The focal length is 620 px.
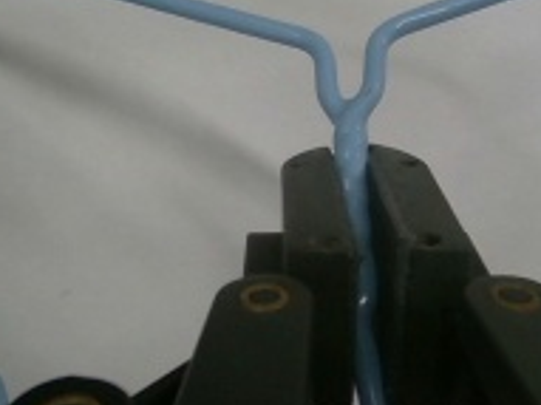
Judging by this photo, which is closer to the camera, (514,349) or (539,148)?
(514,349)

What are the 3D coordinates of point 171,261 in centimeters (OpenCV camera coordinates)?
(-2.7, 1.6, 16.8)

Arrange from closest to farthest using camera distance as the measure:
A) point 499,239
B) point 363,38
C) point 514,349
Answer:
point 514,349, point 499,239, point 363,38

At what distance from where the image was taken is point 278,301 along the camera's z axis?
0.07 meters

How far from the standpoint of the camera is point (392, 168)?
0.10m

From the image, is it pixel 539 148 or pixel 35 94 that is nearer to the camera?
pixel 539 148

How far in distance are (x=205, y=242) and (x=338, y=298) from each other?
96 millimetres

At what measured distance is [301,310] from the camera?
0.07 meters

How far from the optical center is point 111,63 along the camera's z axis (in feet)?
0.61

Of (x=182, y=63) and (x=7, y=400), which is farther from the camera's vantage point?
(x=182, y=63)

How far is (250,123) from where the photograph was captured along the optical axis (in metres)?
0.17

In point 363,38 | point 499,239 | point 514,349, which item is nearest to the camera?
point 514,349

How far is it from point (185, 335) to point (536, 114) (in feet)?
0.36

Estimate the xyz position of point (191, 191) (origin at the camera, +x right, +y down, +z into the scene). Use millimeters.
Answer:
(-22, -3, 172)

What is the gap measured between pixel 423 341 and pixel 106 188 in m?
0.12

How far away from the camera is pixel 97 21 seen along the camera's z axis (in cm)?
19.2

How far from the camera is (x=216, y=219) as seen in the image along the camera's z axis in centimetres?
16.9

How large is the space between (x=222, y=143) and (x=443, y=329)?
110mm

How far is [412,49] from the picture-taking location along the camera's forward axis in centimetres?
17.4

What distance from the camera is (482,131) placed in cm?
16.5

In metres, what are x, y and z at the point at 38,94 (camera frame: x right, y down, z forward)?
(-0.070, -0.033, 0.187)
